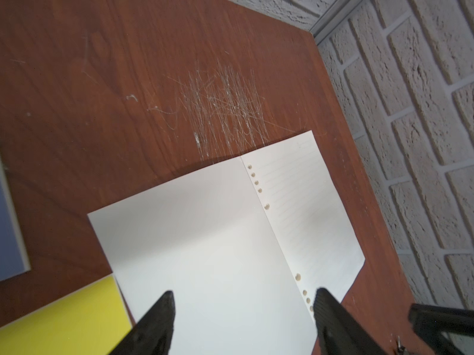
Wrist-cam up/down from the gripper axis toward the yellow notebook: Down
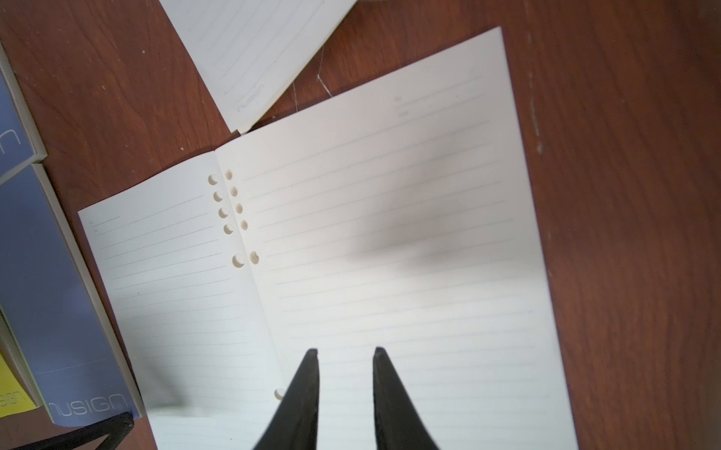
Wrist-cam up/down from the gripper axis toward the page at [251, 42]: Up
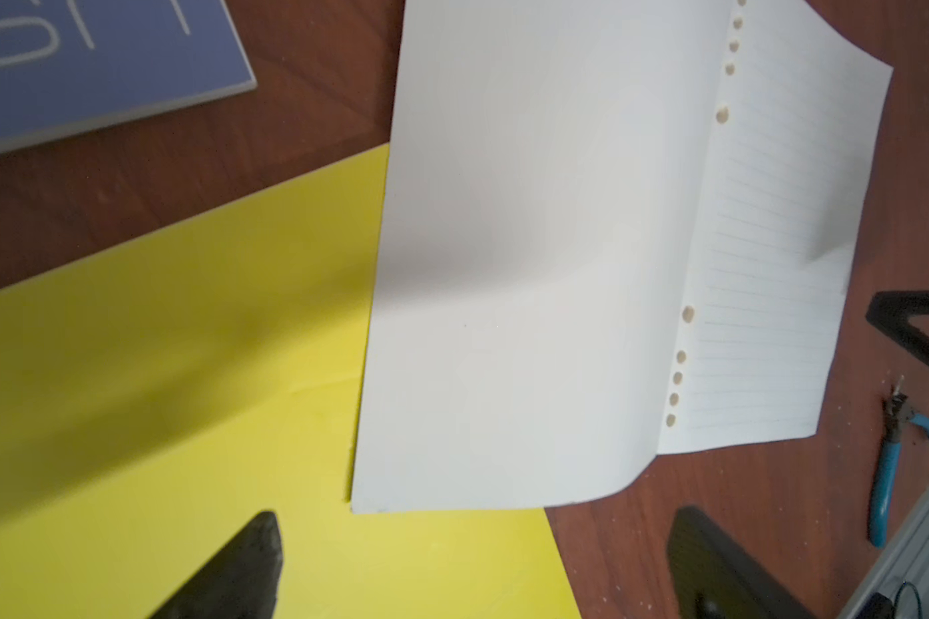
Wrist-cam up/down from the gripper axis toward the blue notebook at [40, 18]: Up
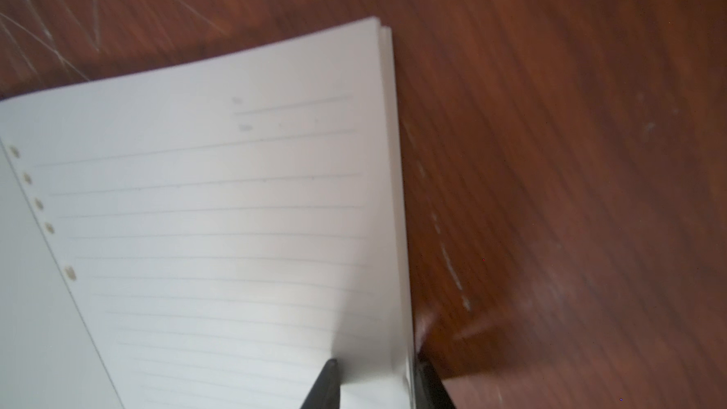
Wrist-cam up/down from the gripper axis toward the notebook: Up
